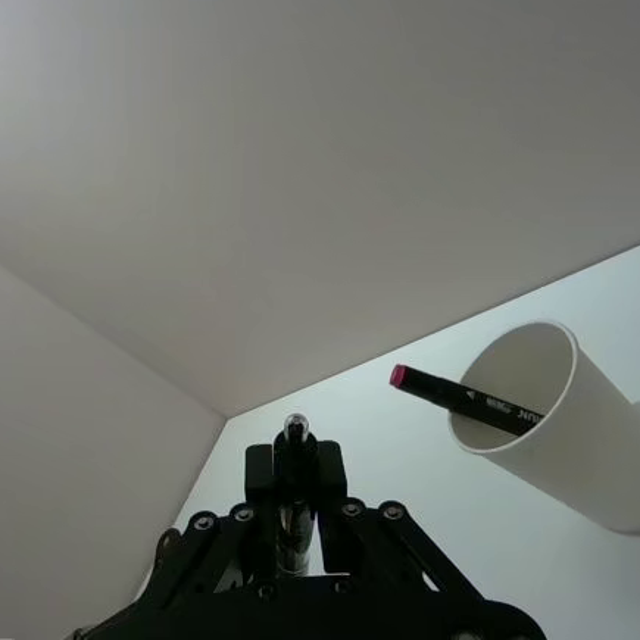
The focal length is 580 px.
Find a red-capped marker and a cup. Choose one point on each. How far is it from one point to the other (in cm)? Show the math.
Red-capped marker: at (462, 395), depth ≈ 32.8 cm
Cup: at (568, 427), depth ≈ 28.4 cm
Difference in the image plane ≈ 3.9 cm
Depth difference = 32.8 − 28.4 = 4.4 cm
Total distance = √(difference in the image plane² + depth difference²) = √(3.9² + 4.4²) = 5.9 cm
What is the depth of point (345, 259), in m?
0.632
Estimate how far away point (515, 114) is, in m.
0.437
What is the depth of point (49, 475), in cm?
88.1
